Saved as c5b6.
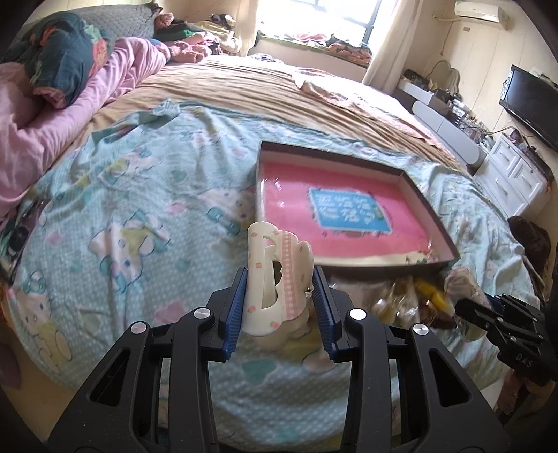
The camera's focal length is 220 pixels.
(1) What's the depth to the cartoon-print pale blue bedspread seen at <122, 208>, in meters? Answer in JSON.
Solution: {"result_m": 0.223}
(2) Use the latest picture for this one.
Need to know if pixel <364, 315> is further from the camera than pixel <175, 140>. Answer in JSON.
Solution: {"result": false}
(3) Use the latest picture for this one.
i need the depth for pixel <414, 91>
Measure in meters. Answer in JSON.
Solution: {"result_m": 1.760}
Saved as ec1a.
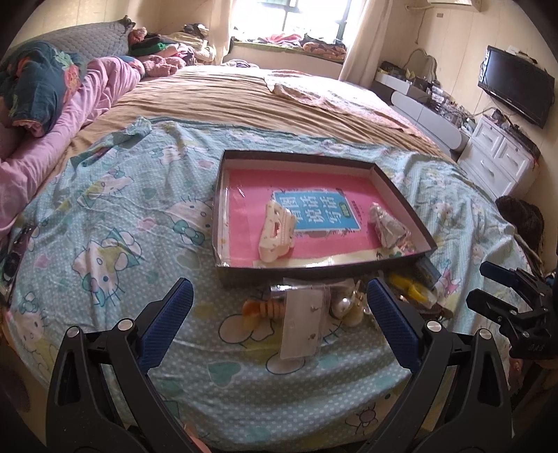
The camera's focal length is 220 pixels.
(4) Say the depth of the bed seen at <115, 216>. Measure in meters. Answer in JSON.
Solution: {"result_m": 0.244}
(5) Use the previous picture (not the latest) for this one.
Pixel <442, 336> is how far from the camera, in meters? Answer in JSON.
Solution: {"result_m": 0.186}
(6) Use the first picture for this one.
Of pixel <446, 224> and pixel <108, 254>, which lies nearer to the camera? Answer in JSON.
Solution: {"result": "pixel <108, 254>"}
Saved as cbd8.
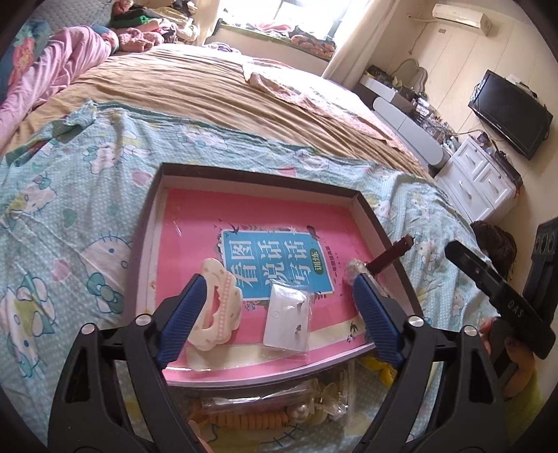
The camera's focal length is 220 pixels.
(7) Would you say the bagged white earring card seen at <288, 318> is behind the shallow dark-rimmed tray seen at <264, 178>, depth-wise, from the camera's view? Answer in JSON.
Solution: {"result": false}
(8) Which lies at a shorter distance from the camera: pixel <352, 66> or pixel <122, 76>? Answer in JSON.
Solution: {"result": "pixel <122, 76>"}
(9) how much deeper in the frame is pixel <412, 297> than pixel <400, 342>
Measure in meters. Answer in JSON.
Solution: {"result_m": 0.163}
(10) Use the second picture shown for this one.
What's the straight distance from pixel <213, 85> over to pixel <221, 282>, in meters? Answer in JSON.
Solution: {"result_m": 0.945}
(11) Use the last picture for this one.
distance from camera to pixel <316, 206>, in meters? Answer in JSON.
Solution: {"result_m": 0.323}
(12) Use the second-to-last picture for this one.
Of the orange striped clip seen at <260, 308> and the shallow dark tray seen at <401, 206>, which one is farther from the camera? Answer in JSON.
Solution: {"result": "shallow dark tray"}
